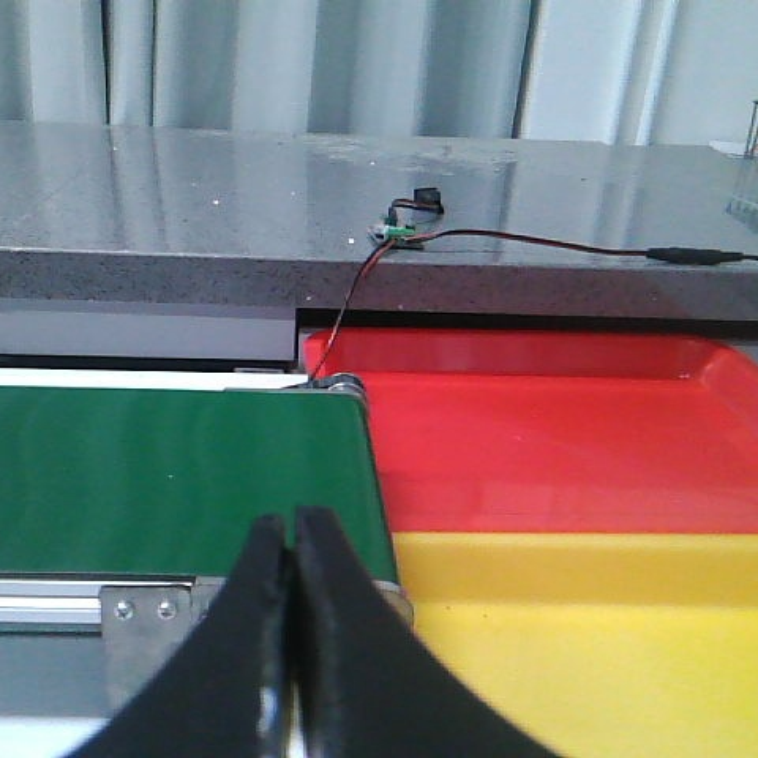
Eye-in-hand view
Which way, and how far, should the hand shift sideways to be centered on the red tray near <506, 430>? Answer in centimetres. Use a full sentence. Centering the tool tip on the red tray near <506, 430> calls for a sideways translation of 14.4 centimetres right.
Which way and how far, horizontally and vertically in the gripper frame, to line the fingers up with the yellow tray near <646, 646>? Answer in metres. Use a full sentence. It's 0.158 metres right and 0.173 metres down in the gripper's frame.
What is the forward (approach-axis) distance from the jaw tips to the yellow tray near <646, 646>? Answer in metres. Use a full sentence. The gripper's remaining advance to be level with the yellow tray near <646, 646> is 0.189 metres.
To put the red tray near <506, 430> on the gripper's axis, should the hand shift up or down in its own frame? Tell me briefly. The gripper should go down.
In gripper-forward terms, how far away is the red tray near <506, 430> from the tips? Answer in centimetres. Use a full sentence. Ignoring sideways offset, the red tray near <506, 430> is ahead of the fingertips along the approach axis by 38.3 centimetres.
